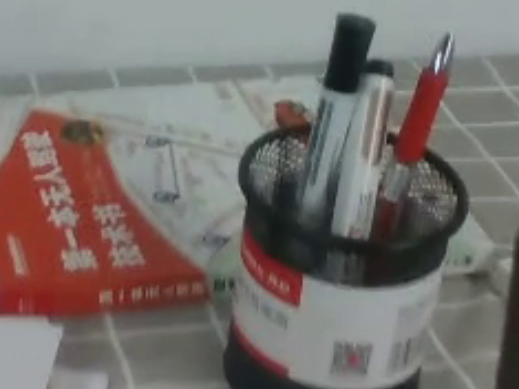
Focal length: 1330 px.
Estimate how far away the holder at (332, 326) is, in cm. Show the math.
Actual span ≈ 7.5 cm
Edge pixels: (242, 271), (433, 306)
Apparent span = √((433 - 242)² + (306 - 271)²) = 194 px
Distance = focal length · actual span / apparent span = 1330 · 7.5 / 194 = 51.4 cm
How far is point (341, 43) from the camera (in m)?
0.54
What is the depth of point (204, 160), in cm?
70.0
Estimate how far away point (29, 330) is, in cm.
56.6
